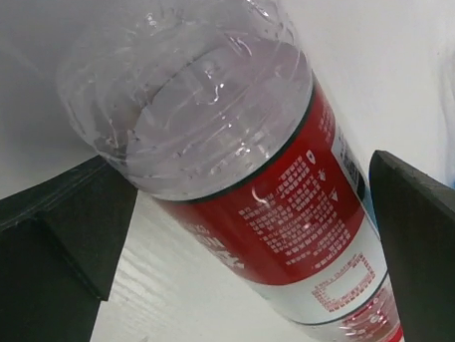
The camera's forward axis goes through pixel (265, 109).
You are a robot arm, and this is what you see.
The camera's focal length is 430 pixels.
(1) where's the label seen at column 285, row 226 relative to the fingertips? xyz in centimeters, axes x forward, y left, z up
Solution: (-3.3, -1.0, -1.5)
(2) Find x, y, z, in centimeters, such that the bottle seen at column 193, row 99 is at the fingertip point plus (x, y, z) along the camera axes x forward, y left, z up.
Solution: (-4.6, 1.3, 1.9)
